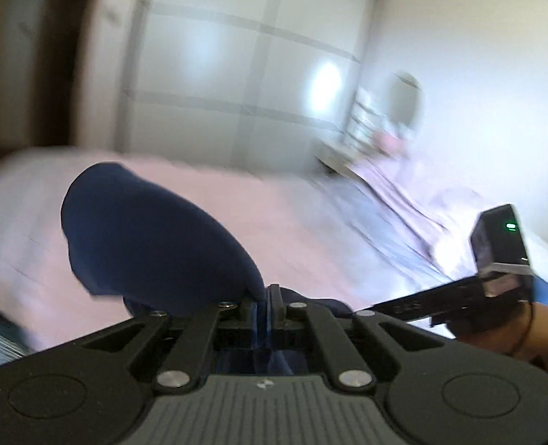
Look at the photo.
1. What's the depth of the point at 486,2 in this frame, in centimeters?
119.5 centimeters
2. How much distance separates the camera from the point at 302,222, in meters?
1.121 meters
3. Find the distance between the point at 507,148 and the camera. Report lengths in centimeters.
122.4 centimeters
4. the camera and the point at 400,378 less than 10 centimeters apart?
yep
